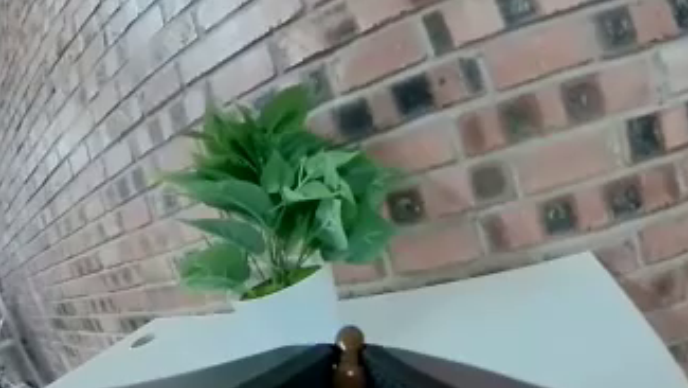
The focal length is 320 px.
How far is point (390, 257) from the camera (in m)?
0.41
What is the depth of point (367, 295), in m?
0.43
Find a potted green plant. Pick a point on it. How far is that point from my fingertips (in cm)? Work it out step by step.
Where the fingertips would meet: pixel (329, 342), depth ≈ 10.7 cm
Potted green plant: pixel (299, 200), depth ≈ 26.4 cm
Forward = object depth - fingertip depth = 26.4 - 10.7 = 15.7 cm
Right of the fingertips ≈ -3.5 cm
Down from the fingertips ≈ -4.6 cm
Total distance = √(forward² + right² + down²) = √(15.7² + (-3.5)² + (-4.6)²) = 16.7 cm
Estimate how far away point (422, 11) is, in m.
0.34
